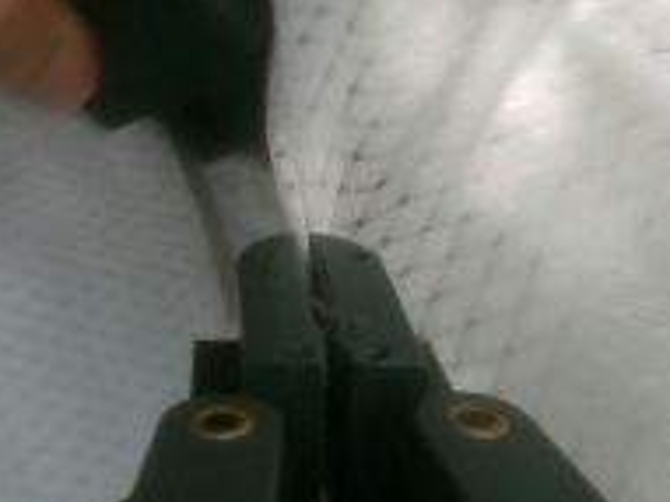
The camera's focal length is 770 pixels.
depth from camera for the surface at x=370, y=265 4.2 inches
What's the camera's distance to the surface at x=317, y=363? 3.1 inches
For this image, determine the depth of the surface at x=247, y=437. 2.7 inches
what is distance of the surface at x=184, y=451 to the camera 2.6 inches
